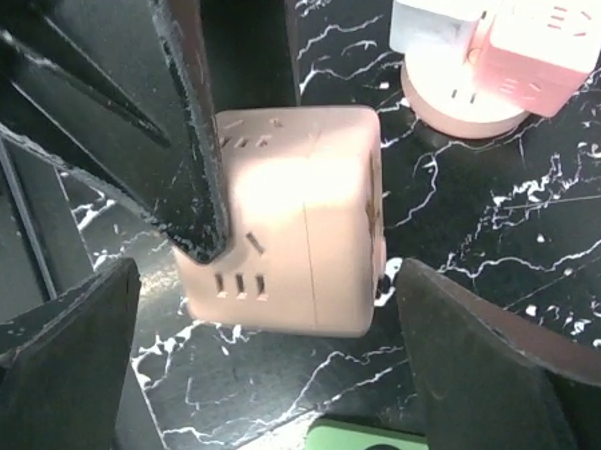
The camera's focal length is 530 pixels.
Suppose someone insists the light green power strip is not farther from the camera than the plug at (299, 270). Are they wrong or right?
wrong
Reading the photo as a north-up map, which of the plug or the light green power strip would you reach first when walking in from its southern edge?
the light green power strip
